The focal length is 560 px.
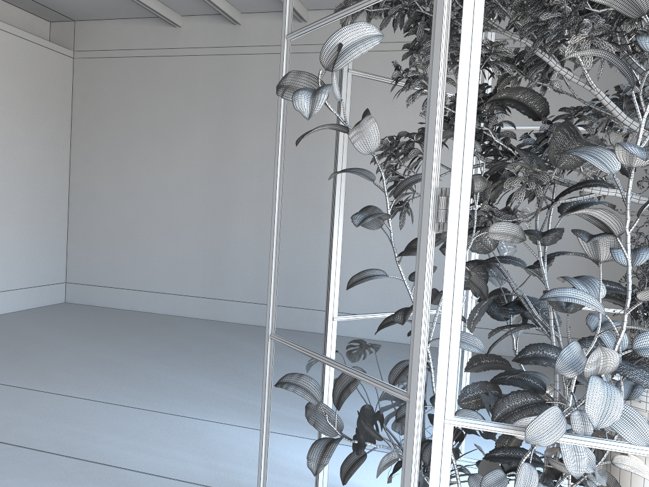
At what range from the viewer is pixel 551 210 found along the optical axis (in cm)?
227

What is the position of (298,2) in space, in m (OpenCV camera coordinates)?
(-0.33, -3.07, 7.16)

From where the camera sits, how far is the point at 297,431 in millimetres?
4186

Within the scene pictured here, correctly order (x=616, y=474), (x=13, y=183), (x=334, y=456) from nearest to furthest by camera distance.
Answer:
(x=616, y=474), (x=334, y=456), (x=13, y=183)

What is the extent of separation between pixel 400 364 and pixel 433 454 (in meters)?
0.34

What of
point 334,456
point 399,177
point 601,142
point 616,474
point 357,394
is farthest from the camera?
point 357,394

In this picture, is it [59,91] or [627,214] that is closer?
[627,214]

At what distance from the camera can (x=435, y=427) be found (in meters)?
1.40

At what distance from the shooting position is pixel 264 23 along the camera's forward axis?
7.70 meters

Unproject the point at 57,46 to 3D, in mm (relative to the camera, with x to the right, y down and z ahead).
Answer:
(-3927, -2893, 8262)

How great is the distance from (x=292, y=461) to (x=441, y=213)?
2.78 meters

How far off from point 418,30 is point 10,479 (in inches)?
128

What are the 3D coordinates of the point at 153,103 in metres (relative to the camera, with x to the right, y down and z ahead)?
(-2.51, -2.05, 8.24)

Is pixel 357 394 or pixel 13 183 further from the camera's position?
pixel 13 183

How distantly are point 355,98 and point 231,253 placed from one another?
8.99ft

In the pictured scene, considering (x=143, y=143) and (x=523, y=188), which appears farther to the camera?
(x=143, y=143)

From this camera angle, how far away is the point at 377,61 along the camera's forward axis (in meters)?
7.29

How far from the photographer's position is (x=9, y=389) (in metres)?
4.73

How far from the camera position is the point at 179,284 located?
27.0 ft

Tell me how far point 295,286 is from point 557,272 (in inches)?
132

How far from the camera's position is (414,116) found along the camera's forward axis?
7.18 metres

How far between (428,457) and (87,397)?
3.72 m

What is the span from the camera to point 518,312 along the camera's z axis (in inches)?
91.5
